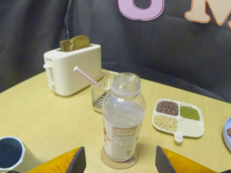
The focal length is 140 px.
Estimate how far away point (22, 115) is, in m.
0.371
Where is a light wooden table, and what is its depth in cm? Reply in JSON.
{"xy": [40, 116], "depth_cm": 37.5}
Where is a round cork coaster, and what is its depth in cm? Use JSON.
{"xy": [119, 165], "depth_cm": 25.6}
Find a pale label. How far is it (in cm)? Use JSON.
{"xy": [123, 141], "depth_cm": 20.3}
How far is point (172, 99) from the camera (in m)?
0.471
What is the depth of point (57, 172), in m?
0.084
